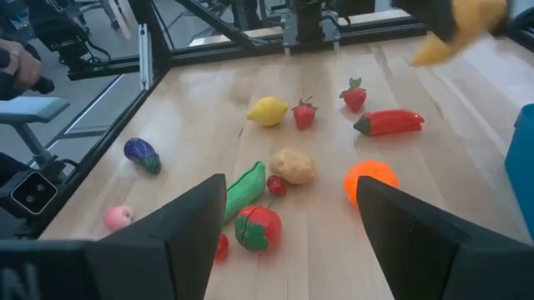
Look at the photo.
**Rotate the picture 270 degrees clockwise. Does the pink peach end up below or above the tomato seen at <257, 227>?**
below

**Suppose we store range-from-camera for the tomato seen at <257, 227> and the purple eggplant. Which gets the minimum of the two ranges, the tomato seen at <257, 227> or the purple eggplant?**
the tomato

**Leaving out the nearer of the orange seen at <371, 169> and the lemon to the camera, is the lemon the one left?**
yes

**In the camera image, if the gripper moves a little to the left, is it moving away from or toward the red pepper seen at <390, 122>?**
away from

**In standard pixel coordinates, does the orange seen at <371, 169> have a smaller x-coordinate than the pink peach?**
no

